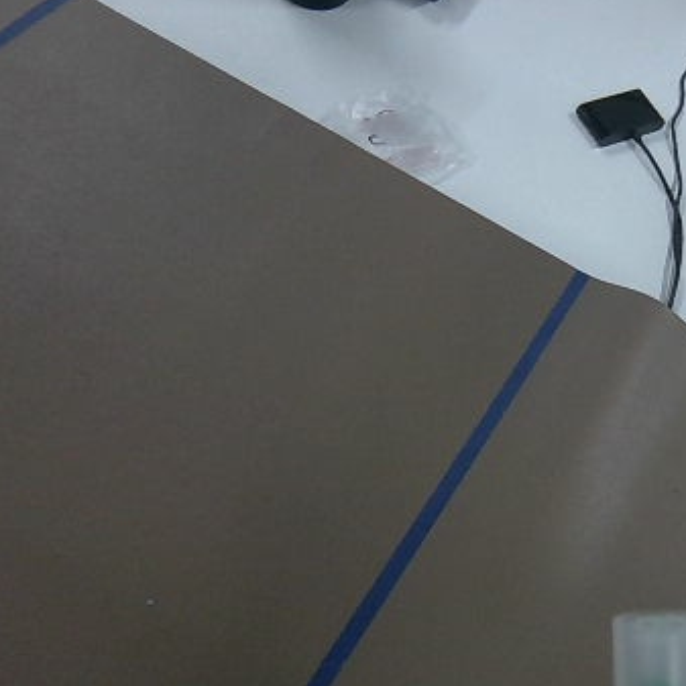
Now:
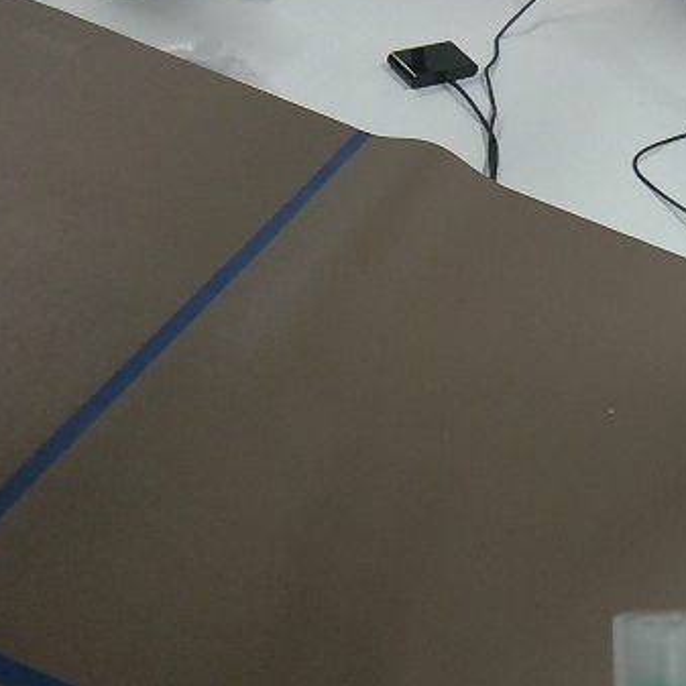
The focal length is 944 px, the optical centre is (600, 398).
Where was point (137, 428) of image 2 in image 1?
[397, 647]
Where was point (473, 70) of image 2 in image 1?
[659, 123]
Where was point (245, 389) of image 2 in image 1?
[488, 602]
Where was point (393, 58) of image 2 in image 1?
[583, 109]
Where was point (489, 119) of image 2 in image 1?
[674, 189]
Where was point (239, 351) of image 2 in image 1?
[480, 555]
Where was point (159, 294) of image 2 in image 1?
[407, 485]
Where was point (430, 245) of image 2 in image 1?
[648, 423]
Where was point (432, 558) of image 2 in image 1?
out of view
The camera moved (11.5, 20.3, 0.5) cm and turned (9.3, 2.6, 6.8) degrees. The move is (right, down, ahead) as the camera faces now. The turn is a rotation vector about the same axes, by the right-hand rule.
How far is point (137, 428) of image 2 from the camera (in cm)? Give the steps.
Same point in image 1: (397, 647)
Lens distortion: small
Without the rotation = (397, 647) rotated by (-9.3, -2.6, -6.8) degrees = (381, 850)
Disparity in y = 850 - 428 = 422 px
Pixels from centre = 850 - 398 = 452 px
Depth = (focal length × move down - pixels from centre × move ahead) / disparity = (944 × 20.3 - 452 × 0.5) / 422 = (19163.2 - 226) / 422 = 18937.2 / 422 = 44.9 cm
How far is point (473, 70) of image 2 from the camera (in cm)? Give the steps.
Same point in image 1: (659, 123)
Lens distortion: small
Without the rotation = (659, 123) rotated by (-9.3, -2.6, -6.8) degrees = (592, 281)
Disparity in y = 281 - 70 = 211 px
Pixels from centre = 281 - 398 = -117 px
Depth = (focal length × move down - pixels from centre × move ahead) / disparity = (944 × 20.3 - (-117) × 0.5) / 211 = (19163.2 - (-58.5)) / 211 = 19221.7 / 211 = 91.1 cm
